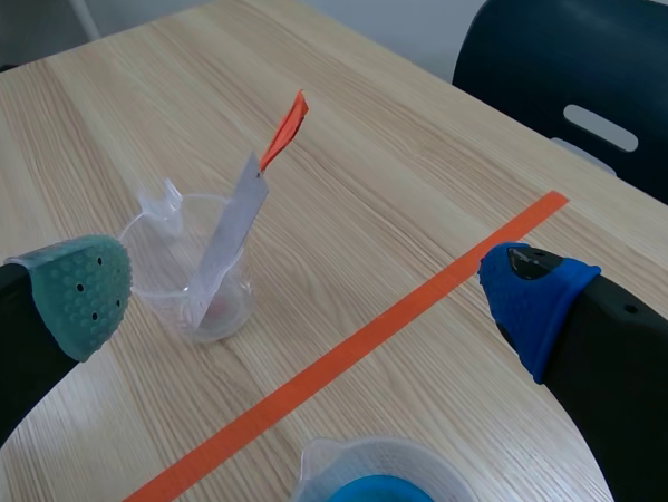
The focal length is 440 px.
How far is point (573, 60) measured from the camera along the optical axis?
55.7 cm

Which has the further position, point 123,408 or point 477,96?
point 477,96

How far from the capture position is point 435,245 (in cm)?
39.7

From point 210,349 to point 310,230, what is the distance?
0.142 metres

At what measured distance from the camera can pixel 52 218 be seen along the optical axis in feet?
1.486

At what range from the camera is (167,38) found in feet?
2.234

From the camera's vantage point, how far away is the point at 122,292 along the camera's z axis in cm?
10.5

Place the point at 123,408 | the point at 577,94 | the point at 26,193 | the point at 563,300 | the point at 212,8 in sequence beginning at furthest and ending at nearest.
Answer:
1. the point at 212,8
2. the point at 577,94
3. the point at 26,193
4. the point at 123,408
5. the point at 563,300

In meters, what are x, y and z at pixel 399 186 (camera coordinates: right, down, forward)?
(0.068, -0.066, 0.447)

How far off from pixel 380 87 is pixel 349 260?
0.921 feet

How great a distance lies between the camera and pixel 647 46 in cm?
50.1

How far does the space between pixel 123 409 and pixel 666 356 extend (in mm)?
348

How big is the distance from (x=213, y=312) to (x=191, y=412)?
73 mm

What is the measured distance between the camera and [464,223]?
0.411m

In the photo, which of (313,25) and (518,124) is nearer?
(518,124)

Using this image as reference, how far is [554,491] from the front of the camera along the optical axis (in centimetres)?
27.1

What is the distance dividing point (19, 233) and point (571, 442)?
522mm

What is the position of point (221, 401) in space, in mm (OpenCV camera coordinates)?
(-83, 111, 324)

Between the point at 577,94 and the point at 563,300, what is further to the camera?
the point at 577,94

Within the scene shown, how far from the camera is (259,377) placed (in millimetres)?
333

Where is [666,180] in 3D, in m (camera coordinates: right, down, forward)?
(0.415, -0.088, 0.524)

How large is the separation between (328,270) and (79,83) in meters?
0.490

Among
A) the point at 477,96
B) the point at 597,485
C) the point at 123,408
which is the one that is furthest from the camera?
the point at 477,96
